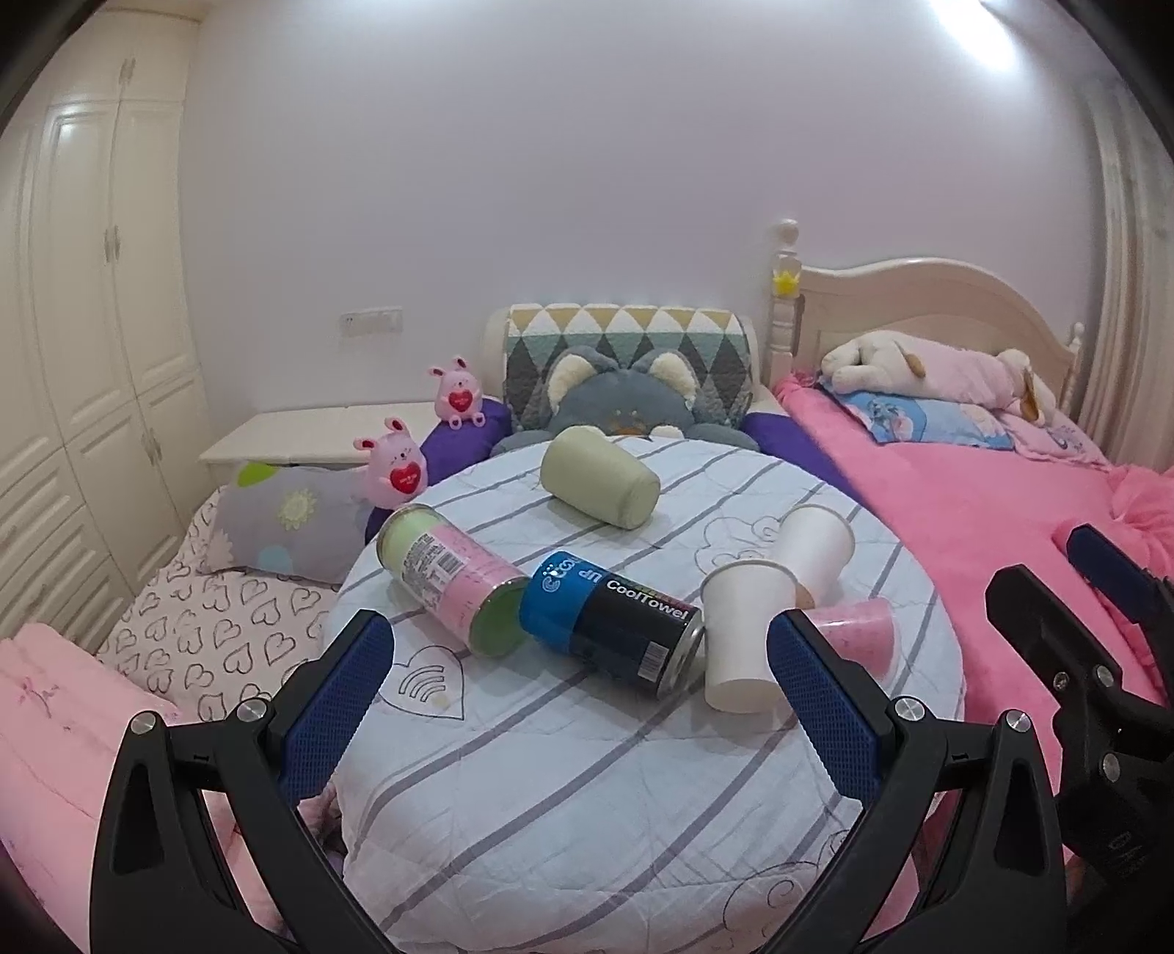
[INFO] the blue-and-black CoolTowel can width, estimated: 5.8 cm
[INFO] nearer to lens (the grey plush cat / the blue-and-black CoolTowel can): the blue-and-black CoolTowel can
